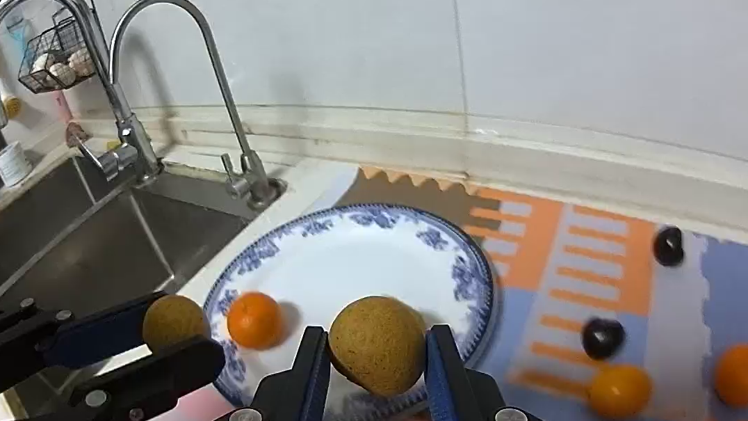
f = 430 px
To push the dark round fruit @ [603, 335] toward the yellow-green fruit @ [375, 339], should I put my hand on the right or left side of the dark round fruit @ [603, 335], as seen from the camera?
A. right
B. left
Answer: A.
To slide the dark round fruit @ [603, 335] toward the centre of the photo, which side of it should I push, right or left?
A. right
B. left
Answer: A.
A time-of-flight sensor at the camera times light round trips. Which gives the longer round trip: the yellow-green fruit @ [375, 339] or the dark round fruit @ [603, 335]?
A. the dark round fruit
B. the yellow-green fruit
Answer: A.
